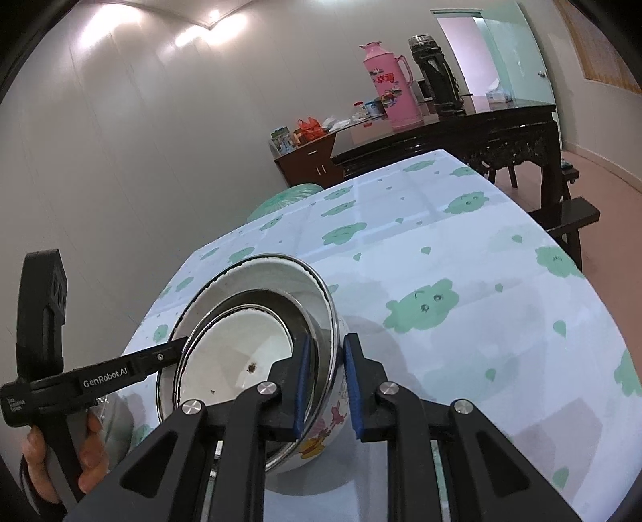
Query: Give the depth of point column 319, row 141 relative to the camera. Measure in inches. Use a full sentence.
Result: The z-distance from the camera to point column 319, row 141 is 92.3 inches.
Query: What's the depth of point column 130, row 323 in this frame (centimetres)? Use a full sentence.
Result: The estimated depth of point column 130, row 323 from the camera is 68.4 centimetres.
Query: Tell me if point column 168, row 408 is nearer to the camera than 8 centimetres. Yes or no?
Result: No
